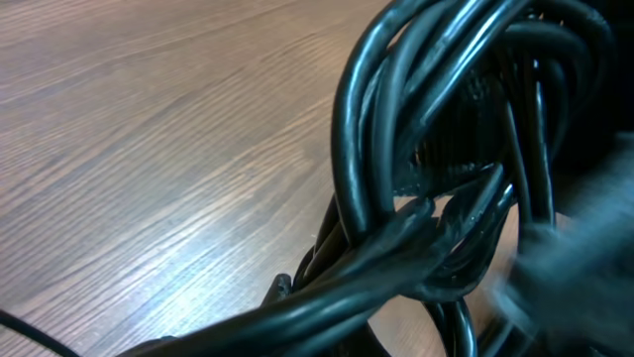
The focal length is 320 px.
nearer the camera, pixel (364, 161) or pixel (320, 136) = pixel (364, 161)
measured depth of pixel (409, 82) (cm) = 9.5
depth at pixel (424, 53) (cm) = 9.2
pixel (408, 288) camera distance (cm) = 8.2
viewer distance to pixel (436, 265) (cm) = 8.7
